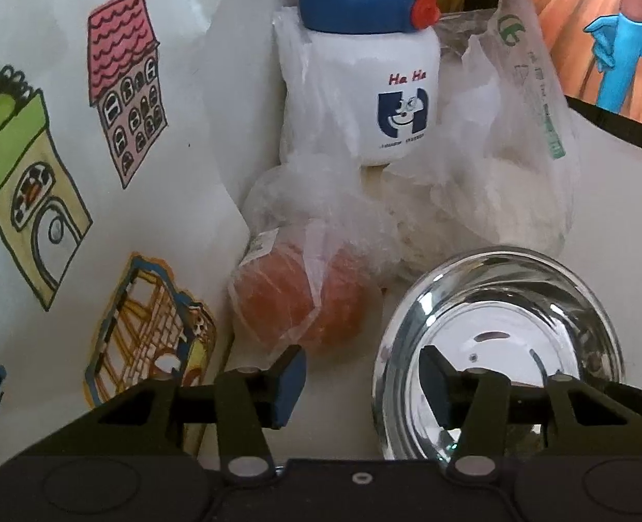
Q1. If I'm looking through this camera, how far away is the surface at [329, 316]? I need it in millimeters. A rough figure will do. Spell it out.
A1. one hundred eighty-eight millimetres

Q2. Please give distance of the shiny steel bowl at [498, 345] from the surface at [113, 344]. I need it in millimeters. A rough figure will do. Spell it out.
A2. one hundred ninety-nine millimetres

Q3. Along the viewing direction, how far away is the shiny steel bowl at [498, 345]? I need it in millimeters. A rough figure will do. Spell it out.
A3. two hundred six millimetres

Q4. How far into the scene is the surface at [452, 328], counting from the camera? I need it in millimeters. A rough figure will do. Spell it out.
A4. two hundred five millimetres

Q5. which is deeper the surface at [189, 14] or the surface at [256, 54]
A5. the surface at [256, 54]

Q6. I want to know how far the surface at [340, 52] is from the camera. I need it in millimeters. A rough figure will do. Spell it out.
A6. two hundred thirteen millimetres

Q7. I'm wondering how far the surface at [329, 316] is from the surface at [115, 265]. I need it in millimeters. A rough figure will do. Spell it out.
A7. one hundred three millimetres

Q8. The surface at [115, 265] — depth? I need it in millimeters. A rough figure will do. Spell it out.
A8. one hundred twenty-six millimetres

